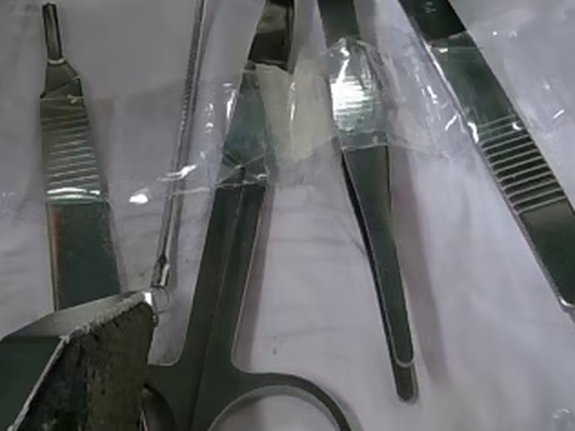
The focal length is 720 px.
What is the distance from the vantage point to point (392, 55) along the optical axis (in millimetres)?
142

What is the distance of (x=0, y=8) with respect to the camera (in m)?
0.161

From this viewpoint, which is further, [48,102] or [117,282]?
[48,102]

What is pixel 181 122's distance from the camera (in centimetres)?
13.4

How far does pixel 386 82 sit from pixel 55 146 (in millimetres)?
61

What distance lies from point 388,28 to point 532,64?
0.098 ft

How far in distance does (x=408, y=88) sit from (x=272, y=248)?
0.045 metres

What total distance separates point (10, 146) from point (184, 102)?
0.032 m

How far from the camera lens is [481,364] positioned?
0.095m

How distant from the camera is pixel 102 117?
0.135m

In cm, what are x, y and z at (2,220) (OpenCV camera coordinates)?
(-4.6, 0.1, 11.8)

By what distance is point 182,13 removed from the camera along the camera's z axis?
0.522ft

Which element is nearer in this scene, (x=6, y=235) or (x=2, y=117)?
(x=6, y=235)

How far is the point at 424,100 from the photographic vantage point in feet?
0.431

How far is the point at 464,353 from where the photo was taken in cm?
9.6

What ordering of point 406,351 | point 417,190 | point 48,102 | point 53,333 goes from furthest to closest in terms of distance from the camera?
point 48,102, point 417,190, point 406,351, point 53,333

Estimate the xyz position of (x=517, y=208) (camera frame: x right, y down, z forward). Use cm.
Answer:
(3.6, -0.1, 11.2)

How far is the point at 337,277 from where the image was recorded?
0.349 ft

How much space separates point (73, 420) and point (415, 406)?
43mm

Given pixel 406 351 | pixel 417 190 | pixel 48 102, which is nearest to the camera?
pixel 406 351

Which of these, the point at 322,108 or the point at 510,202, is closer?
the point at 510,202

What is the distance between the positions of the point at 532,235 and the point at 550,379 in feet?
0.081

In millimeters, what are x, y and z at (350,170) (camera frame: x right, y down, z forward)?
(11, -8, 122)
